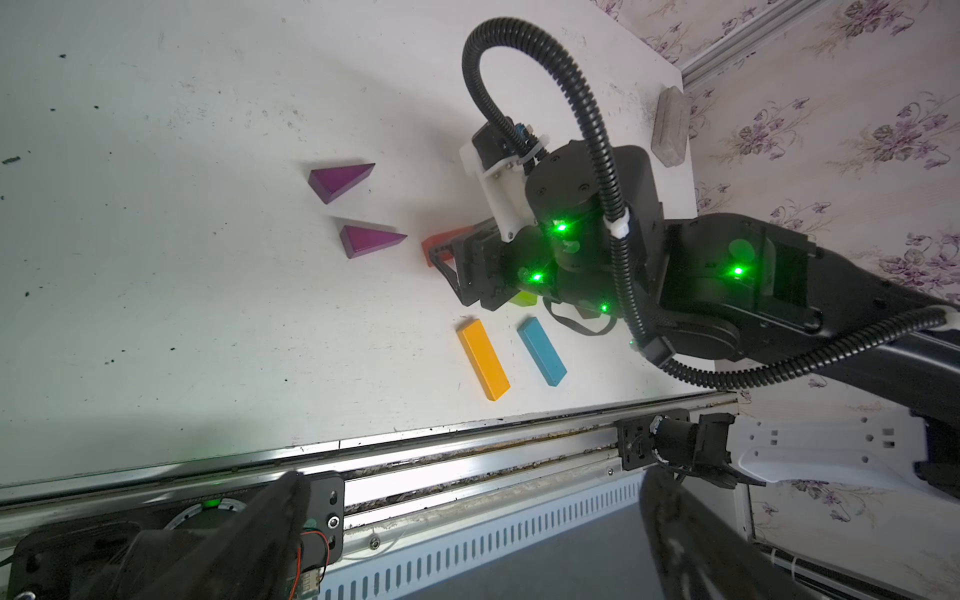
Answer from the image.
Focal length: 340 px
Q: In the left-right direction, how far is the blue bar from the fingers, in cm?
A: 7.6 cm to the right
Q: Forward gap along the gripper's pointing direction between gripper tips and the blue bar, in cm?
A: 31.7 cm
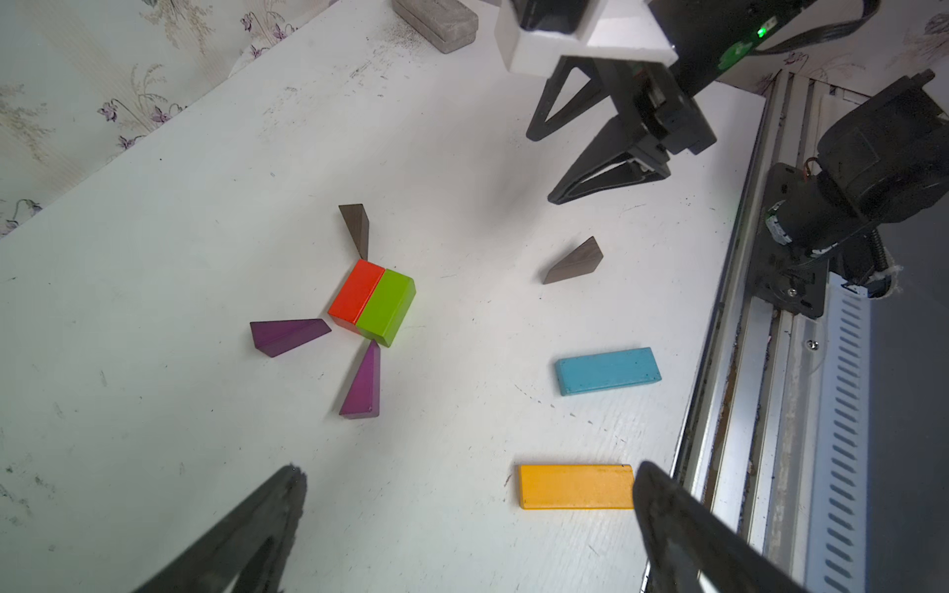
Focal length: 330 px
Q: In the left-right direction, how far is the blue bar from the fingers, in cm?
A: 13.2 cm to the right
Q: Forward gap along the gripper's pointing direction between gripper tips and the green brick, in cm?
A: 20.0 cm
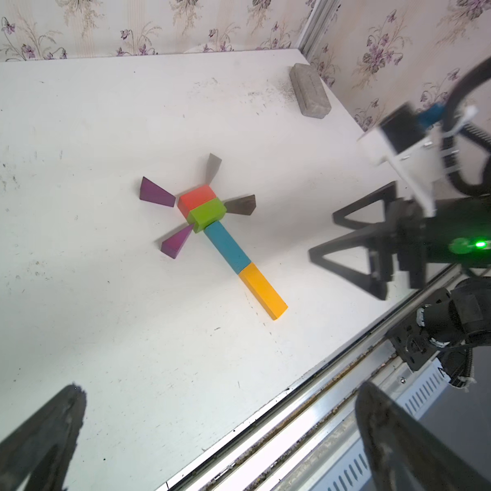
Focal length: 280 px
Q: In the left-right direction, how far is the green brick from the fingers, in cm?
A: 1.7 cm to the left
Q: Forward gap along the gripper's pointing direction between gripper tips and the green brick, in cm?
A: 37.3 cm
